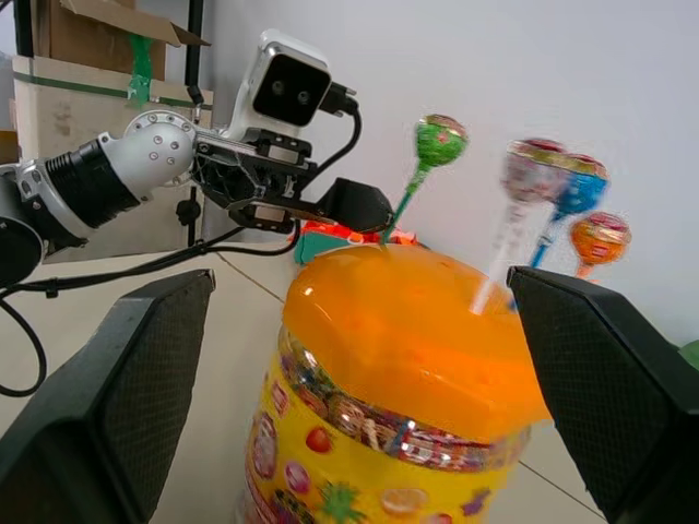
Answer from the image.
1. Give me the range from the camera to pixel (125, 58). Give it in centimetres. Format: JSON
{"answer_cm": 107.4}
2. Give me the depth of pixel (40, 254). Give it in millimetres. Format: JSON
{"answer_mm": 289}
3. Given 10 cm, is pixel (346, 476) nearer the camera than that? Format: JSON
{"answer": false}
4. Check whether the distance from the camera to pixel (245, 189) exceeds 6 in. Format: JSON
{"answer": true}
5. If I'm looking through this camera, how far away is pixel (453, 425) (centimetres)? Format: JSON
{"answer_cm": 16.8}
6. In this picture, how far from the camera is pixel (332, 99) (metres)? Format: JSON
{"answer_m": 0.272}
